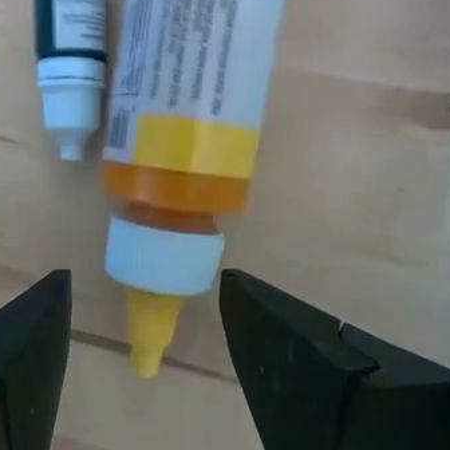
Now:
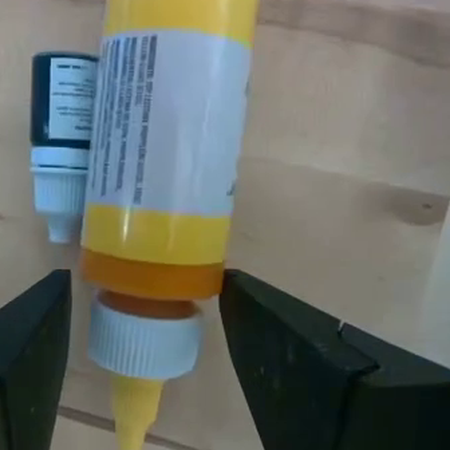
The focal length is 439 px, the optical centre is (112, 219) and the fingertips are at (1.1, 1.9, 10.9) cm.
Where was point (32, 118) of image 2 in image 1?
[36, 29]
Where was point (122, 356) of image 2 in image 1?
[141, 271]
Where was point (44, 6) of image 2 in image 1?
out of view
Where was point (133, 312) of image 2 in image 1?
[154, 225]
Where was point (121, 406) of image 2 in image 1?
[136, 328]
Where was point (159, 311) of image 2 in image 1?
[182, 223]
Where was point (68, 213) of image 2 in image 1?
[81, 128]
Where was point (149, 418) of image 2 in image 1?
[165, 341]
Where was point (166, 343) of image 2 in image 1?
[187, 257]
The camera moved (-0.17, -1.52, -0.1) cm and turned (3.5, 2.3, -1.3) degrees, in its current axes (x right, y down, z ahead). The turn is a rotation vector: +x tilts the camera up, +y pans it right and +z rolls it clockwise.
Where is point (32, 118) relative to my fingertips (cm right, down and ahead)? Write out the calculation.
In image 1: (36, 29)
Lens distortion: small
With the camera's turn undone = (36, 29) rotated by (-3.5, -2.3, 1.3) degrees = (24, 57)
Disparity in y = 57 - 118 = -61 px
Pixels from centre = 57 - 219 = -162 px
Depth = (focal length * move down - pixels from centre * move ahead) / disparity = (439 * (-1.52) - (-162) * (-0.1)) / (-61) = (-667.28 - 16.2) / (-61) = -683.48 / (-61) = 11.2 cm
Right of the camera = (x - centre x) * depth / focal length = (32 - 112) * 11.2 / 439 = -2.0 cm
Down from the camera = (y - centre y) * depth / focal length = (118 - 219) * 11.2 / 439 = -2.6 cm
From the fingertips = (right, down, depth) - fingertips = (-2.0, -2.6, 11.2) - (1.1, 1.9, 10.9) = (-3.1, -4.5, 0.3) cm
Between the fingers? no
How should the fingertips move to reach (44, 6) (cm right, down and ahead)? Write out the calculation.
In image 1: out of view, so can't triangulate
Depth by eye: about 12.4 cm
Right of the camera = (x - centre x) * depth / focal length = (44 - 112) * 12.4 / 439 = -1.9 cm
Down from the camera = (y - centre y) * depth / focal length = (6 - 219) * 12.4 / 439 = -6.0 cm
From the fingertips = (right, down, depth) - fingertips = (-1.9, -6.0, 12.4) - (1.1, 1.9, 10.9) = (-3.0, -7.9, 1.5) cm
Between the fingers? no
